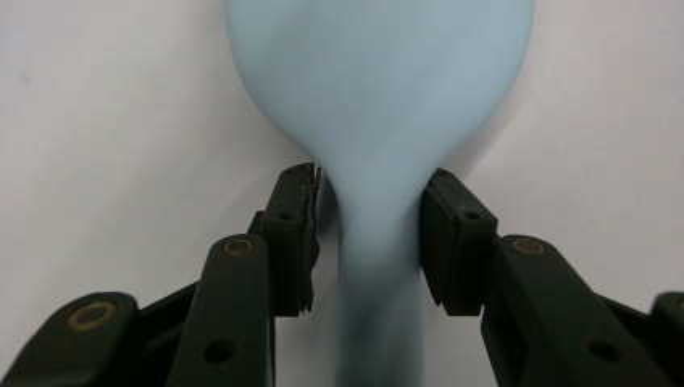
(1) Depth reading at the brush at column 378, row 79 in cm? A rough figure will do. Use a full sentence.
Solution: In camera coordinates, the brush at column 378, row 79 has a depth of 7cm.
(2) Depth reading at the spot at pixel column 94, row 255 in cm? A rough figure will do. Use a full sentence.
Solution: In camera coordinates, the spot at pixel column 94, row 255 has a depth of 11cm.
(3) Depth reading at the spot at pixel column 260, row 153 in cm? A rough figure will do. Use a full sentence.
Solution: In camera coordinates, the spot at pixel column 260, row 153 has a depth of 11cm.
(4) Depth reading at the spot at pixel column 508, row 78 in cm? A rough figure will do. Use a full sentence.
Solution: In camera coordinates, the spot at pixel column 508, row 78 has a depth of 7cm.
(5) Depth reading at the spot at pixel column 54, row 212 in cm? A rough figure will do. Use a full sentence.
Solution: In camera coordinates, the spot at pixel column 54, row 212 has a depth of 11cm.
